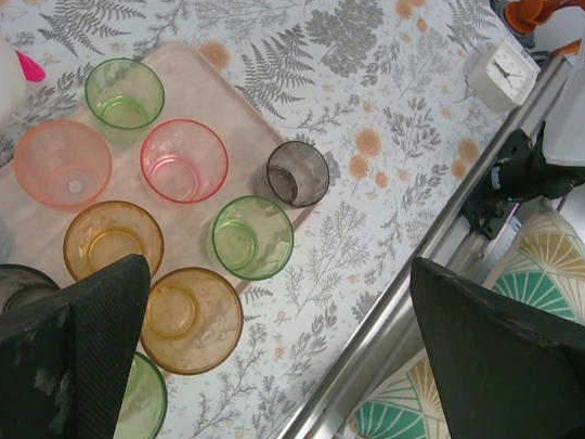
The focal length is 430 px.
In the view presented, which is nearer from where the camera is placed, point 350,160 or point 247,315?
point 247,315

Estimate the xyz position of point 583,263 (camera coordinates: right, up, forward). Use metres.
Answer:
(0.363, -0.055, 0.542)

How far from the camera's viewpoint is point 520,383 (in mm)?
83

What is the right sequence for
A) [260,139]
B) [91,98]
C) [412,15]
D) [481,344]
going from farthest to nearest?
[412,15]
[260,139]
[91,98]
[481,344]

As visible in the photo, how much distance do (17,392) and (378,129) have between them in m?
0.581

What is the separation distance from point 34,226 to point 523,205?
26.92 inches

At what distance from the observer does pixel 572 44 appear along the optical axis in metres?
0.772

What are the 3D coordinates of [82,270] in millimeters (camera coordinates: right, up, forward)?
(-203, -49, 403)

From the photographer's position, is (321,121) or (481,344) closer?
(481,344)

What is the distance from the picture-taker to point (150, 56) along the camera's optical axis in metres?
0.486

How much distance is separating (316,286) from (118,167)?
10.75 inches

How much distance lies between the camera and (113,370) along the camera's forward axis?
4.58 inches

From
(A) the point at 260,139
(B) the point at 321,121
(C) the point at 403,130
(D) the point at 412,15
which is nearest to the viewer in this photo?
(A) the point at 260,139

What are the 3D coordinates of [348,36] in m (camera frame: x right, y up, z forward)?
(0.081, 0.266, 0.612)

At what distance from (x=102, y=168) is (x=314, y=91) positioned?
30.3cm

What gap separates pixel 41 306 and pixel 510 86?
750 mm

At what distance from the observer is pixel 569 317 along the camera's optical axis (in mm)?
491

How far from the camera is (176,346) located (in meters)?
0.426

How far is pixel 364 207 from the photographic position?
1.892 ft

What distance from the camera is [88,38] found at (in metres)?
0.471

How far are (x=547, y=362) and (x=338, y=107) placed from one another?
54.2 cm

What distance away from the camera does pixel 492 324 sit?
0.304ft
